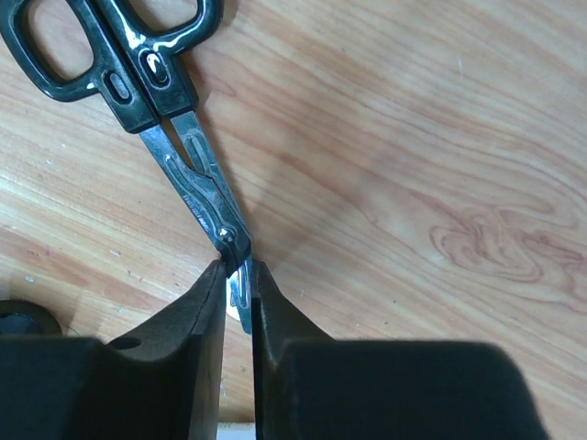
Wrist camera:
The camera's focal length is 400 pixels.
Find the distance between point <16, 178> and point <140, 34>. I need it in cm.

7.3 centimetres

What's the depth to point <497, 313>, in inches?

6.3 inches

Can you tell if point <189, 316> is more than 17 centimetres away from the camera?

No

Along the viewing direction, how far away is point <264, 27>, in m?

0.103 metres

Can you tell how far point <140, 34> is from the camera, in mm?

99 millimetres

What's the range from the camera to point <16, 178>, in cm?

12.9 centimetres

